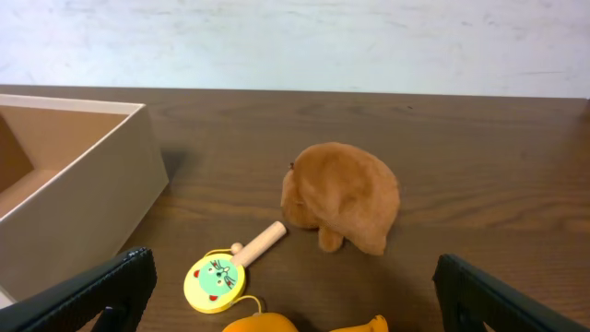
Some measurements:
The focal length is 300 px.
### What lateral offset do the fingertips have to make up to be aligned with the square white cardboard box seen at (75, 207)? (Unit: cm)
Left: 16.9 cm

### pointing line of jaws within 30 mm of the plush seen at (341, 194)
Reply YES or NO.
NO

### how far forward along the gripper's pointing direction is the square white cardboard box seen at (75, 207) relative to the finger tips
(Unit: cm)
~12.2 cm

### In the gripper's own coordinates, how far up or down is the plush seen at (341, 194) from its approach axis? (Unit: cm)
Down: 5.3 cm

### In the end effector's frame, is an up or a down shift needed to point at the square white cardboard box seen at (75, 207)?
Down

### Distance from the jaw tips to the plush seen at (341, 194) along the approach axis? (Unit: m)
~0.142 m

